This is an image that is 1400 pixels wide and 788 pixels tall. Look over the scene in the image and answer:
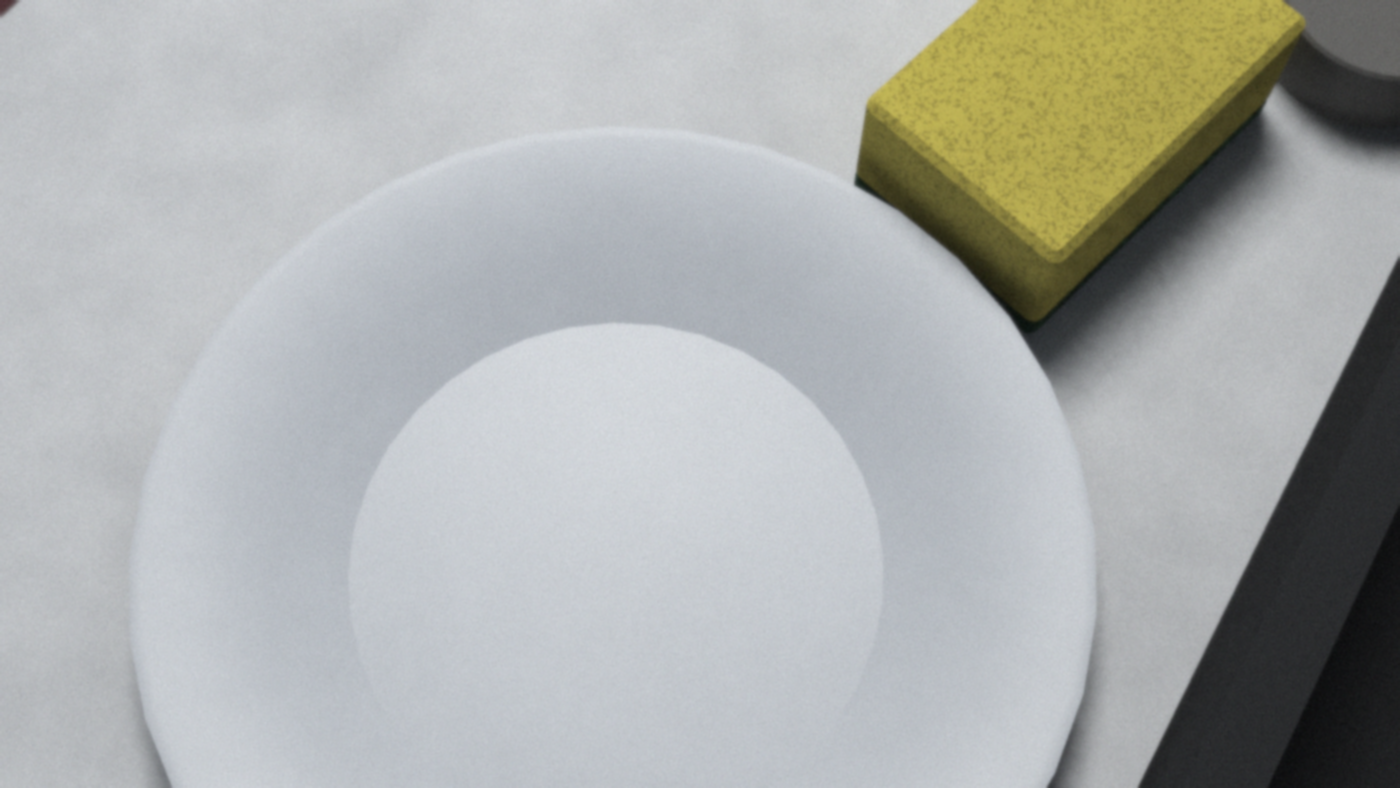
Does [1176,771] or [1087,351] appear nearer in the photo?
[1176,771]

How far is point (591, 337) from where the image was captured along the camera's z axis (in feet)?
1.518

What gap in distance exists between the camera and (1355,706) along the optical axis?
430mm

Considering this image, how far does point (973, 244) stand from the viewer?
0.455 meters

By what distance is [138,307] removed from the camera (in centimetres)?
47.0

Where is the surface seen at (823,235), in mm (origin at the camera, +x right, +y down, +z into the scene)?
(29, -37, 461)

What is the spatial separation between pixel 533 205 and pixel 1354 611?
20.9 centimetres

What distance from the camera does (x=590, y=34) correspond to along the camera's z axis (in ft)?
1.642

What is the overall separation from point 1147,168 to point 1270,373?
0.203ft

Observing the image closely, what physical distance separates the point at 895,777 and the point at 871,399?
3.46 inches

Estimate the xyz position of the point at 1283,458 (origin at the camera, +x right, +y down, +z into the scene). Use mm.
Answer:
(135, 15, 456)

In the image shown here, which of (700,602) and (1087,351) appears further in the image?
(1087,351)

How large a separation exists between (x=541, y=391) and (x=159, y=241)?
0.103 meters

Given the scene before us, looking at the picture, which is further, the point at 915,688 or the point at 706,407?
the point at 706,407

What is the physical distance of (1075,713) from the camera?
0.413m

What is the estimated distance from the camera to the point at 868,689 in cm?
42.9

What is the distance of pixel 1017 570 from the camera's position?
1.411 feet
